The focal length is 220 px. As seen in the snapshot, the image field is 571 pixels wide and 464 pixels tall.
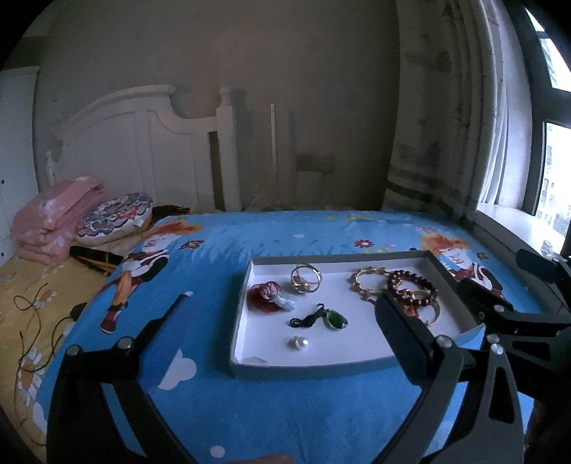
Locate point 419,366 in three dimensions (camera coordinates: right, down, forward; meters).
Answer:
(0.049, 0.048, 0.058)

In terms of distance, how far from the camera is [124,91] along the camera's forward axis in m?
0.693

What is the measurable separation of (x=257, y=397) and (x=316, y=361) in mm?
70

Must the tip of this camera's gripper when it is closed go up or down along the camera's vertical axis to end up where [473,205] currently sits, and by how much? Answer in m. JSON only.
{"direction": "up", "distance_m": 0.114}

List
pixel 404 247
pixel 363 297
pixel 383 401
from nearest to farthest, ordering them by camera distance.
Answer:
pixel 383 401 < pixel 363 297 < pixel 404 247

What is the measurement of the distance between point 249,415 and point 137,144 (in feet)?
3.830

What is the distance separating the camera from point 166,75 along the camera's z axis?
732mm

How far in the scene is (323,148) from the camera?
0.915m

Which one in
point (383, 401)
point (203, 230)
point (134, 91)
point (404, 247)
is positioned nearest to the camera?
point (383, 401)

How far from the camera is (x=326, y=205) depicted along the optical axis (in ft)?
3.372

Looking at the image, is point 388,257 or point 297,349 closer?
point 297,349

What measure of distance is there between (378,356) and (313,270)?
0.442 ft

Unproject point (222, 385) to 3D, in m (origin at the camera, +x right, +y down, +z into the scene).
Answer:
(-0.060, 0.145, 0.170)

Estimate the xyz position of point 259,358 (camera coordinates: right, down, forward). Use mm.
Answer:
(-25, 127, 199)

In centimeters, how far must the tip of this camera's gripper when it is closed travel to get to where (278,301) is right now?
12.2

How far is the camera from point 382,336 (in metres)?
0.216

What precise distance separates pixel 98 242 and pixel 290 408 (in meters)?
0.771

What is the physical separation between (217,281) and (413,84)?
852 mm

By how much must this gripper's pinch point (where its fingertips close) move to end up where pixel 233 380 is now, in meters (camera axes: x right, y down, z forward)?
(-0.049, 0.106, 0.046)

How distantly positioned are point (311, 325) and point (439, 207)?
663mm

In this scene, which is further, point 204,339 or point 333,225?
point 333,225

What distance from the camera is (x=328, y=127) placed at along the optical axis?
87.2 cm

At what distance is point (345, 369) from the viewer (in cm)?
16.6

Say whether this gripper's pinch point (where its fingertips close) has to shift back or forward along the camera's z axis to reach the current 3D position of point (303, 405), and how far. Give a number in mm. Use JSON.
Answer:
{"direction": "forward", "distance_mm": 22}

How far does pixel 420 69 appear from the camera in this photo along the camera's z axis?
0.496 meters

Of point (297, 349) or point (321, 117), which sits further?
point (321, 117)

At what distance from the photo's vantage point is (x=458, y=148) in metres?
0.471
